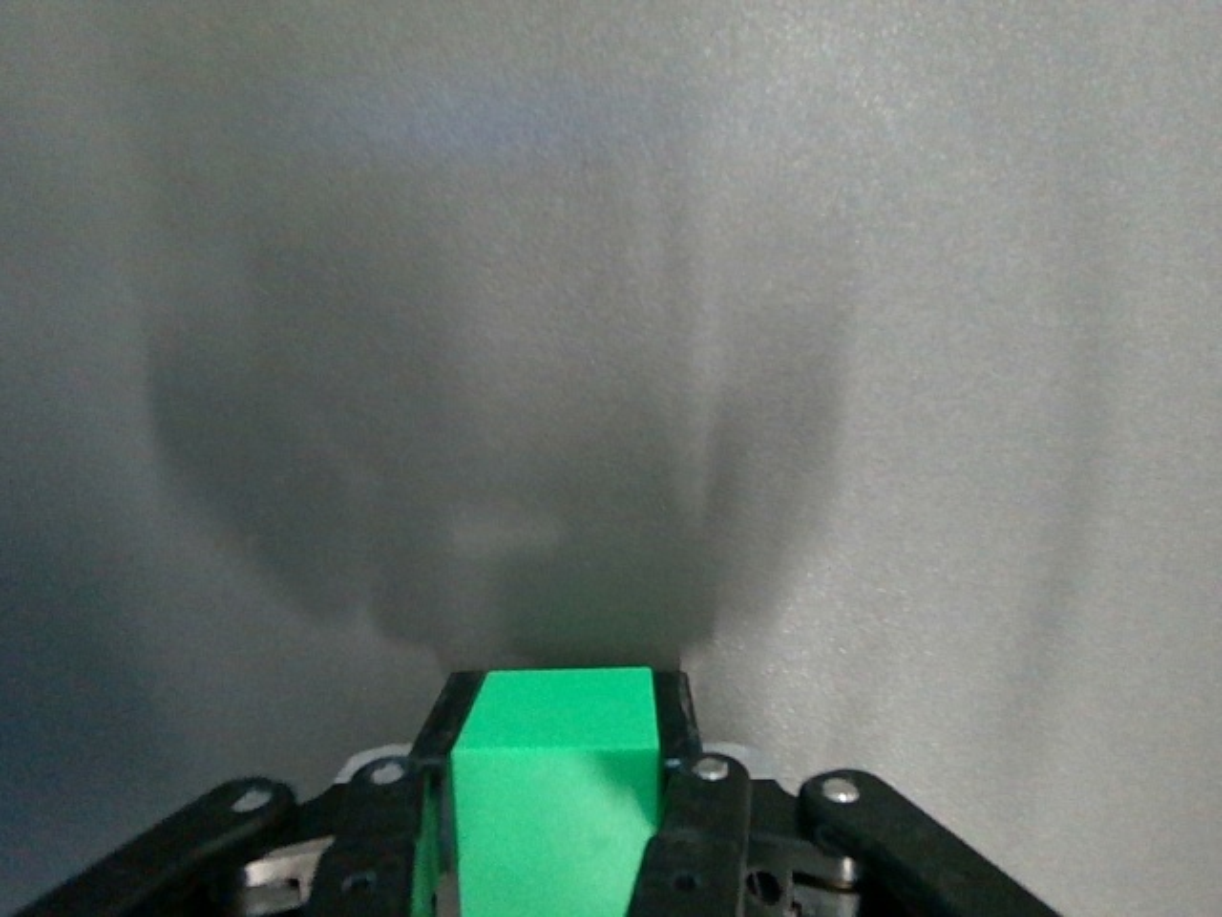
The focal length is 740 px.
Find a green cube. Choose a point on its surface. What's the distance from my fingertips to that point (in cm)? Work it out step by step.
Where the fingertips would meet: pixel (570, 746), depth ≈ 16.4 cm
Green cube: pixel (558, 759), depth ≈ 11.6 cm
Ahead = object depth − fingertip depth = 11.6 − 16.4 = -4.8 cm
Right of the fingertips ≈ 0.1 cm
Down from the fingertips ≈ -1.6 cm
Total distance = √(ahead² + right² + down²) = √((-4.8)² + 0.1² + (-1.6)²) = 5.1 cm
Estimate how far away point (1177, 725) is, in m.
0.155
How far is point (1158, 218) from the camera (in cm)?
13.2
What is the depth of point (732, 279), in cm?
14.0
